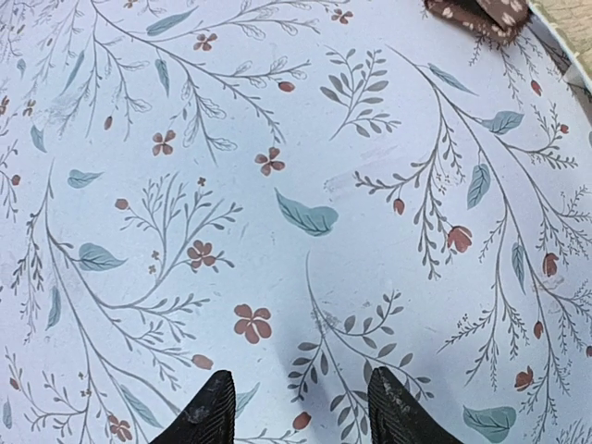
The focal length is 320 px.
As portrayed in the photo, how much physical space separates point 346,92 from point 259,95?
0.134ft

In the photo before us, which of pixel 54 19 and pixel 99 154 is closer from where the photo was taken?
pixel 99 154

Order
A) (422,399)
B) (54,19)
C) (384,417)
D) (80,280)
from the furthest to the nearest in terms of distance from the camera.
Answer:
(54,19), (80,280), (422,399), (384,417)

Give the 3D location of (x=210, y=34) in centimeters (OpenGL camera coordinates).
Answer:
(-4.8, 10.3, -15.0)

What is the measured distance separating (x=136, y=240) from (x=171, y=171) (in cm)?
3.6

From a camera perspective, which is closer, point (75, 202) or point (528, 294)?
point (528, 294)

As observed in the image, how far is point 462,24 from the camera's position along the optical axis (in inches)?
5.49

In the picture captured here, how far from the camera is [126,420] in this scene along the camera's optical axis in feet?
0.391

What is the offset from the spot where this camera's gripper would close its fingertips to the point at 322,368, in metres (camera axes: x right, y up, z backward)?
(0.009, -0.008, -0.025)

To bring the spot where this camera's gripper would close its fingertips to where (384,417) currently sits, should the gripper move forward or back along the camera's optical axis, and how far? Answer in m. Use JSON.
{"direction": "back", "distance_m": 0.018}

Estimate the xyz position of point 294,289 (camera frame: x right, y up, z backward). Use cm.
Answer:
(-0.1, -2.8, -12.5)

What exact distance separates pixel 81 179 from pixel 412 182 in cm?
16.6

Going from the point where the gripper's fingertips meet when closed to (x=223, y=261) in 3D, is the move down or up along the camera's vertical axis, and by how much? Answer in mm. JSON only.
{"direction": "up", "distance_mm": 35}

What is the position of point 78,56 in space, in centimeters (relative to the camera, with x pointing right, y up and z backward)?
(-15.0, 11.1, -16.0)

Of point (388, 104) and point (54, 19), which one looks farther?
point (54, 19)

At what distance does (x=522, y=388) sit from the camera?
10.7 cm

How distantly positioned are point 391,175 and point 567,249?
0.100 meters

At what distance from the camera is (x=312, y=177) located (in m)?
0.132

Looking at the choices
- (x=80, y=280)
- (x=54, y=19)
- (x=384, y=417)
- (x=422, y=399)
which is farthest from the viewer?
(x=54, y=19)

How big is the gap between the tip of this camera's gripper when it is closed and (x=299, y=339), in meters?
0.028

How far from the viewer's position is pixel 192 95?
144 millimetres

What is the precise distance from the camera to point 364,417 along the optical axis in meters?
0.113

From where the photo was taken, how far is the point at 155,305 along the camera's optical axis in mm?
128

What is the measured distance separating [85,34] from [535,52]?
0.299m

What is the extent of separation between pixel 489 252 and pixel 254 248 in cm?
10.2

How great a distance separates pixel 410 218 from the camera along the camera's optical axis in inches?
4.94

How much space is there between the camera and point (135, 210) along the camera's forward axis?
0.446ft
